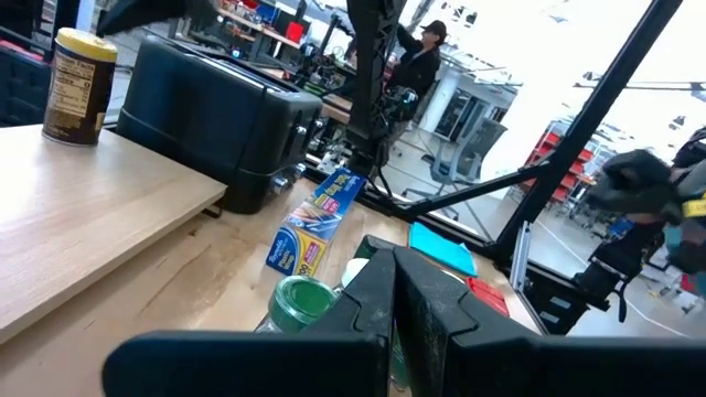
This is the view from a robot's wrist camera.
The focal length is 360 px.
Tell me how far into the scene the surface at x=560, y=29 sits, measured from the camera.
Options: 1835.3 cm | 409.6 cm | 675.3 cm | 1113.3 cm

409.6 cm

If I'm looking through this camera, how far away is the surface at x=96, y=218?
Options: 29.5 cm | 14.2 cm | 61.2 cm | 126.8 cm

29.5 cm

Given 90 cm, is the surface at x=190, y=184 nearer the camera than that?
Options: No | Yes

Yes

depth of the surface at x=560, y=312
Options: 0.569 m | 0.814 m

0.814 m

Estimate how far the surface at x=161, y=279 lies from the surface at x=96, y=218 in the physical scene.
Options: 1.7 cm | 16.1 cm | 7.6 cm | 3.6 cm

7.6 cm

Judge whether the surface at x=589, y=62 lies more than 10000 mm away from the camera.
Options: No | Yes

No

